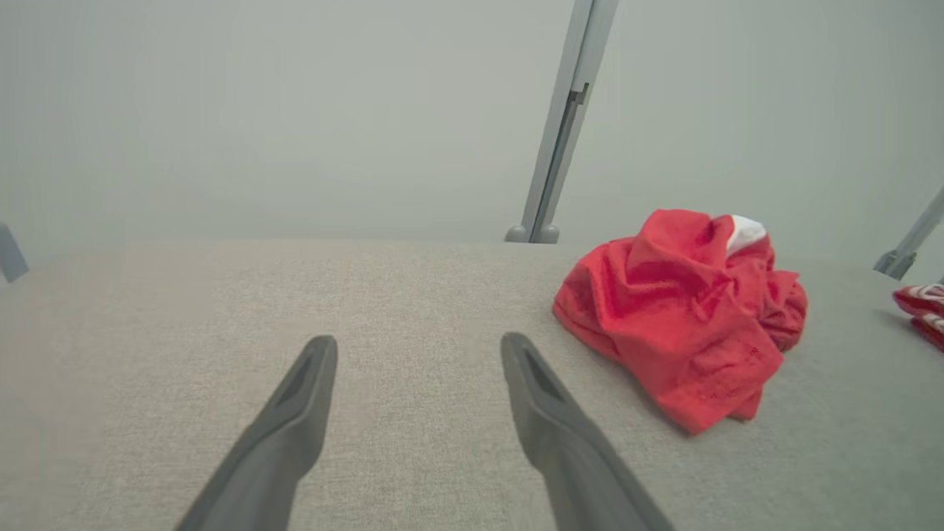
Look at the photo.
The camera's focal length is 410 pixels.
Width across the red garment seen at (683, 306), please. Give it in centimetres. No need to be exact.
around 12 centimetres
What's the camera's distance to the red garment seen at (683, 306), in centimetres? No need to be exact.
around 26 centimetres
